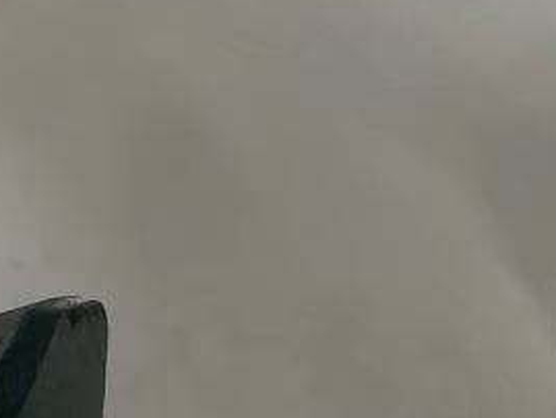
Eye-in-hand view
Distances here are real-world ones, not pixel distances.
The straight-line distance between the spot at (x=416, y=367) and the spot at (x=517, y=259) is 1.3 inches.
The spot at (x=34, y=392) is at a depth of 2.9 inches.
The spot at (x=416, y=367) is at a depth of 6.3 inches.
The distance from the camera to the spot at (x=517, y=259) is 6.8 inches.
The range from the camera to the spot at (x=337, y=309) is 6.6 inches.
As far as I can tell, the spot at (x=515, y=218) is 7.0 inches from the camera.
